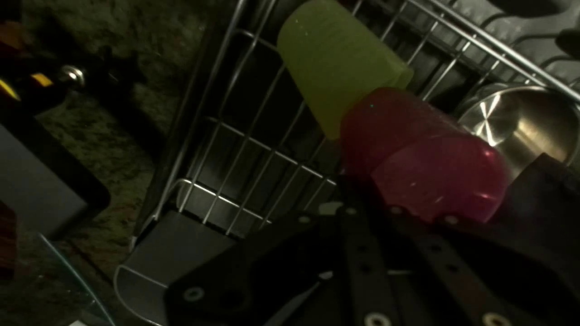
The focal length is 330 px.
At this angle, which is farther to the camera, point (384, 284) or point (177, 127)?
point (177, 127)

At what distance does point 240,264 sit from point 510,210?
0.26m

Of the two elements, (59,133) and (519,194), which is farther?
(59,133)

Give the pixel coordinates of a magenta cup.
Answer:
(435,168)

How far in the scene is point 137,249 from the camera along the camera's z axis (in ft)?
1.04

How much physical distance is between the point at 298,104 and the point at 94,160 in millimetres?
297

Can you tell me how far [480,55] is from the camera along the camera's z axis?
0.29 meters

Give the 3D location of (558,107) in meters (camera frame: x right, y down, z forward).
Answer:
(0.184, -0.040, 0.230)

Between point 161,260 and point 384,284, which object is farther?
point 161,260

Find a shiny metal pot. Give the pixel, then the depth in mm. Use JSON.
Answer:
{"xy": [539, 122], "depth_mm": 249}

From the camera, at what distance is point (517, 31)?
0.929 feet

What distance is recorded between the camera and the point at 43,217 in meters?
0.19

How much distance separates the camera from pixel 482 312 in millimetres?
71

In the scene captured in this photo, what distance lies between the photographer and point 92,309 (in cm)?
59.9

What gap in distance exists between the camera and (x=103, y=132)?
415 mm

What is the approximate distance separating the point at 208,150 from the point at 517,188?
0.935 ft

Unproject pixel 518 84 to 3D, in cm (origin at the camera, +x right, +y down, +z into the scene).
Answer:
(15.7, -5.5, 23.1)

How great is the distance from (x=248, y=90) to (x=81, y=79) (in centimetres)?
13.7

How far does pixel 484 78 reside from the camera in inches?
11.54

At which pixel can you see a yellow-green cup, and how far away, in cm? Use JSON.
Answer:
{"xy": [332, 59], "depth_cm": 20.9}

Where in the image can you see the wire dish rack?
[235,134]
